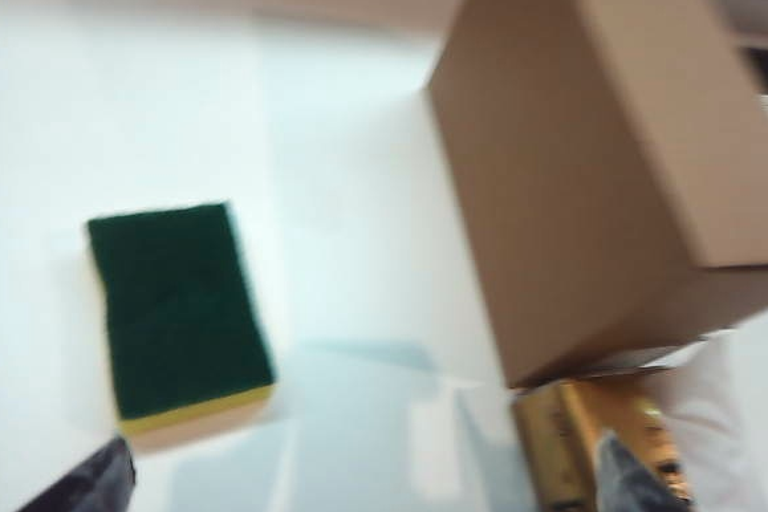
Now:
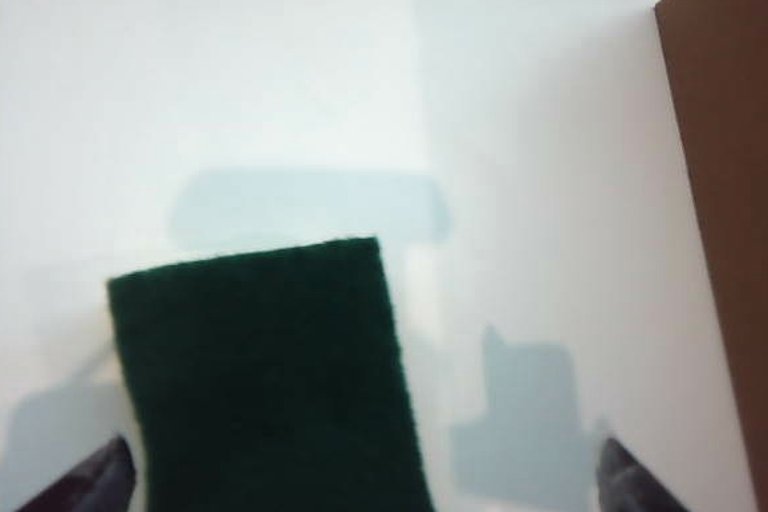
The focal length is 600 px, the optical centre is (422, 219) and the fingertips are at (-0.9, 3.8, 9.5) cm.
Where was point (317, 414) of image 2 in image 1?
[193, 284]
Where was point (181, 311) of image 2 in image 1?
[120, 234]
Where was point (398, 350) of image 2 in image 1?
[236, 256]
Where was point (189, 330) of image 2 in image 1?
[125, 243]
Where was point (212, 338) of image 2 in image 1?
[137, 247]
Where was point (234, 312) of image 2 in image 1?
[147, 236]
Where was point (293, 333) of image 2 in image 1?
[180, 247]
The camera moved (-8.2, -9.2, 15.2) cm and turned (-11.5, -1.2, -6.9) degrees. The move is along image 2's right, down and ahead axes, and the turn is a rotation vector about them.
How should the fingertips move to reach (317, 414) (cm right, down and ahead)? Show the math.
Same point in image 1: (193, 284)
Lens distortion: small
Corrected for the turn = (193, 284) rotated by (11.5, 1.2, 6.9) degrees = (208, 136)
Disparity in y = 136 − 414 = -278 px
Pixels from centre = 136 − 219 = -83 px
Depth = (focal length × move down − pixels from centre × move ahead) / disparity = (600 × (-9.2) − (-83) × 15.2) / (-278) = (-5520 − (-1261.6)) / (-278) = -4258.4 / (-278) = 15.3 cm
Right of the camera = (x − centre x) × depth / focal length = (317 − 422) × 15.3 / 600 = -2.7 cm
Down from the camera = (y − centre y) × depth / focal length = (414 − 219) × 15.3 / 600 = 5.0 cm
From the fingertips = (right, down, depth) − fingertips = (-2.7, 5.0, 15.3) − (-0.9, 3.8, 9.5) = (-1.8, 1.2, 5.8) cm
Between the fingers? no
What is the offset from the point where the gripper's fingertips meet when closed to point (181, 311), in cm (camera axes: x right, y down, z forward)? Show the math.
Same point in image 1: (120, 234)
Lens distortion: small
Corrected for the turn = (120, 234) rotated by (11.5, 1.2, 6.9) degrees = (137, 77)
Disparity in y = 77 − 311 = -234 px
Pixels from centre = 77 − 219 = -142 px
Depth = (focal length × move down − pixels from centre × move ahead) / disparity = (600 × (-9.2) − (-142) × 15.2) / (-234) = (-5520 − (-2158.4)) / (-234) = -3361.6 / (-234) = 14.4 cm
Right of the camera = (x − centre x) × depth / focal length = (181 − 422) × 14.4 / 600 = -5.8 cm
Down from the camera = (y − centre y) × depth / focal length = (311 − 219) × 14.4 / 600 = 2.2 cm
From the fingertips = (right, down, depth) − fingertips = (-5.8, 2.2, 14.4) − (-0.9, 3.8, 9.5) = (-4.9, -1.6, 4.9) cm
Between the fingers? no
